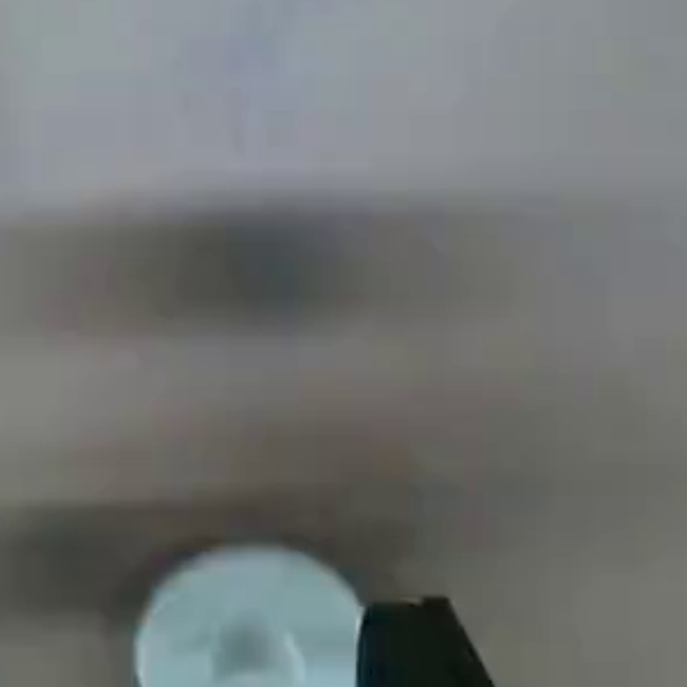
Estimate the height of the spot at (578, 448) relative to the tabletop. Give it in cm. 0.0 cm
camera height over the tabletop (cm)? 21.4 cm
